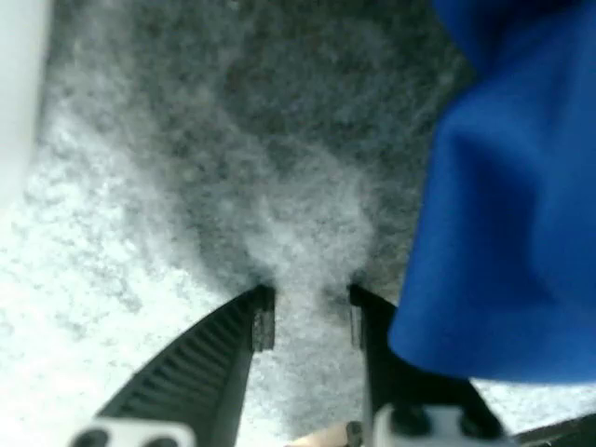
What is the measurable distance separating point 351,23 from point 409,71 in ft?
0.06

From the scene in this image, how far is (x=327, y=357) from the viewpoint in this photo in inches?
6.26

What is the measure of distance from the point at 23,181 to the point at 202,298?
0.208 feet

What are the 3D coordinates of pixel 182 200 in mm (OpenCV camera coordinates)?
(-33, -7, 120)

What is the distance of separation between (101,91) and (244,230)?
5.3 centimetres

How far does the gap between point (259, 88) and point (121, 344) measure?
100 mm

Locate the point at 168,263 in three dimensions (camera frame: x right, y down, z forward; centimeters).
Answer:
(-4.1, 1.2, 13.4)

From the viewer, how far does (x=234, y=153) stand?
11.2 cm

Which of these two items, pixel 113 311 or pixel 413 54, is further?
pixel 113 311

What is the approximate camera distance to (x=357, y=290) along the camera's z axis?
14.0 centimetres

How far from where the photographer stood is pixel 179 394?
0.287 ft

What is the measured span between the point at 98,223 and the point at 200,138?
42 millimetres

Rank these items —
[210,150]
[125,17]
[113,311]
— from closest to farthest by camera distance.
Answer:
[125,17] < [210,150] < [113,311]

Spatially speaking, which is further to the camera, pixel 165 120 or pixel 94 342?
pixel 94 342

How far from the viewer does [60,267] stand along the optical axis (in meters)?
0.12

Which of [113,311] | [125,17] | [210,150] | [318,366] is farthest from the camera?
[318,366]

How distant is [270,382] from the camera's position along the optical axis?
16.4 cm

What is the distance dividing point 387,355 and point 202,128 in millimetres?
72

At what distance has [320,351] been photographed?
15.9 cm

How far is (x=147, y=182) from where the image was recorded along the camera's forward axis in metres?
0.12

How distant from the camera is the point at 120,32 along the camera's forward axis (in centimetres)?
9.2

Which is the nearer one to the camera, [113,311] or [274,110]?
[274,110]

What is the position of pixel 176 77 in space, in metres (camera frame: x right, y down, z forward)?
(-0.028, -0.034, 0.099)
